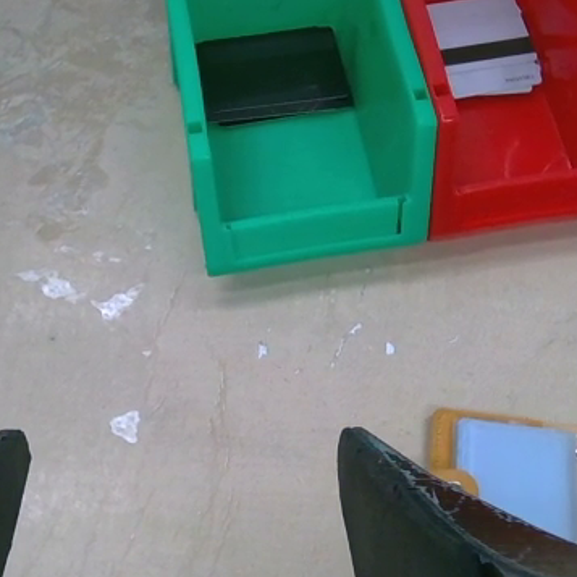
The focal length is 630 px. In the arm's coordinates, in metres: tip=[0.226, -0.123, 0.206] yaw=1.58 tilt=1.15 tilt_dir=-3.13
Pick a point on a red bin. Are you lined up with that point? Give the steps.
Red bin: at (568, 147)
Going straight down, the gripper lands at: (203, 501)
Offset right in the picture ≈ 0.221 m
Offset up in the picture ≈ 0.204 m
Picture right, in the arm's axes = (cos(yaw), sin(yaw)) = (cos(1.58), sin(1.58)) = (-0.009, 1.000)
Picture up, in the arm's axes = (-sin(yaw), cos(yaw)) = (-1.000, -0.009)
Move = offset right * picture right + offset up * picture up = 0.221 * (-0.009, 1.000) + 0.204 * (-1.000, -0.009) = (-0.206, 0.219) m
New position = tip + move = (0.226, -0.123) + (-0.206, 0.219) = (0.020, 0.096) m
Length of the move = sqrt((-0.206)^2 + 0.219^2) = 0.301 m
Lined up (within 0.02 m)? 0.301 >= 0.02, so no
